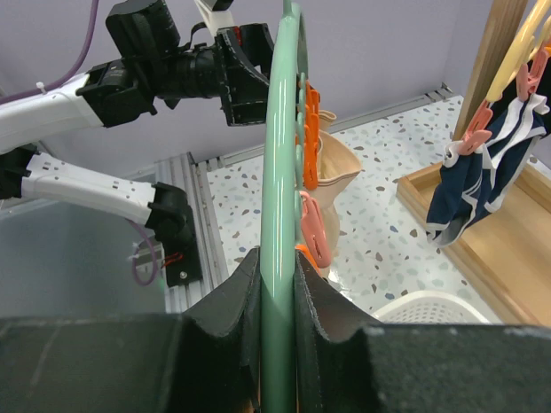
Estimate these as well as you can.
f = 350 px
estimated depth of the point at (214,33)	0.396 metres
the point at (214,33) to the point at (481,24) dist	0.708 metres
the point at (524,48) depth from viewpoint	0.305 metres
foreground pick, the point at (343,249) vs the point at (481,24)	the point at (343,249)
the point at (142,231) z-depth	0.764 metres
